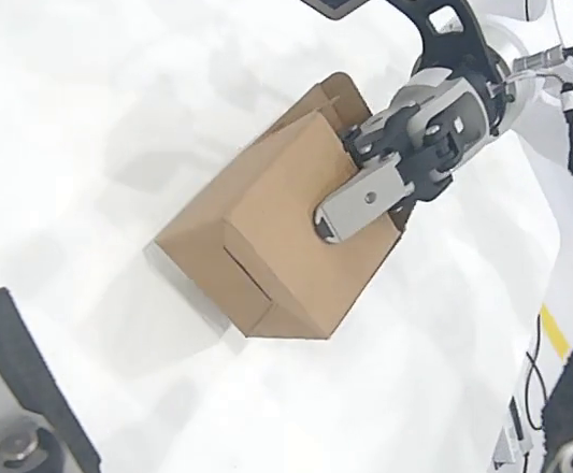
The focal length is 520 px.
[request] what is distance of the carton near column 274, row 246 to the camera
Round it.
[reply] ~26cm
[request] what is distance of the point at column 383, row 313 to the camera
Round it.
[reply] ~43cm
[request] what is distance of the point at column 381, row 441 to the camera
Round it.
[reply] ~39cm
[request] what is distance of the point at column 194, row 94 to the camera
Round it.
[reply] ~36cm
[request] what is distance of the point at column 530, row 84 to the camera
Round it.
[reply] ~32cm
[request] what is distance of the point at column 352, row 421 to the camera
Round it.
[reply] ~38cm
